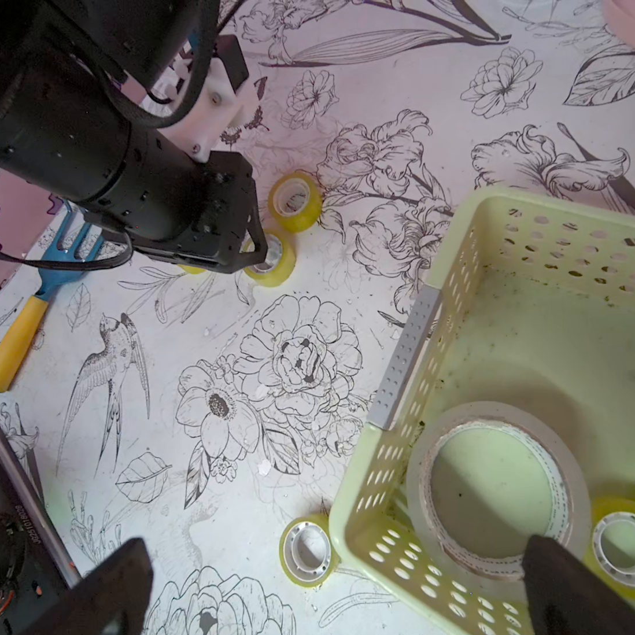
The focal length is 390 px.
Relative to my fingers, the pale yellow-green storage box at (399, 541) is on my right.
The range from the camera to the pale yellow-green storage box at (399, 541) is twenty-five centimetres.
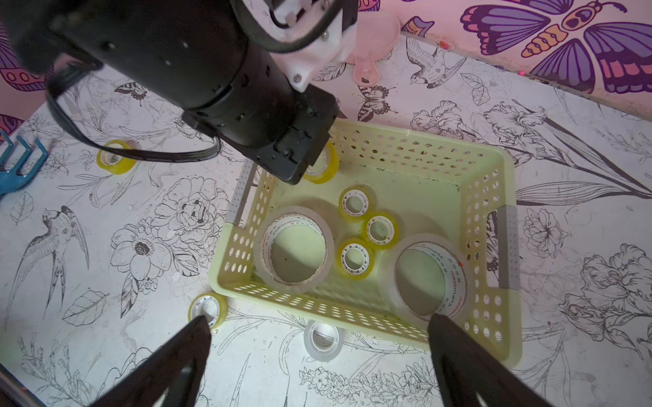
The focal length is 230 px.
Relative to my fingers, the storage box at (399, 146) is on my right.
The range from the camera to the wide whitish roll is thirty-two centimetres.
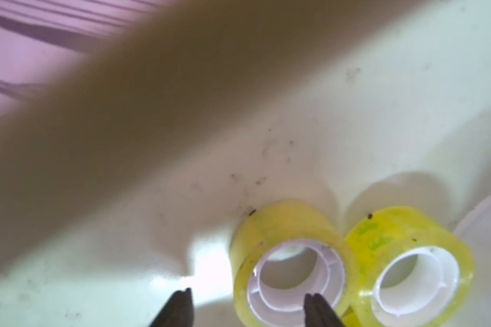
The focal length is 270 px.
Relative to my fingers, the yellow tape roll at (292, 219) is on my right.
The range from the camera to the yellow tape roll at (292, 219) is nine centimetres.
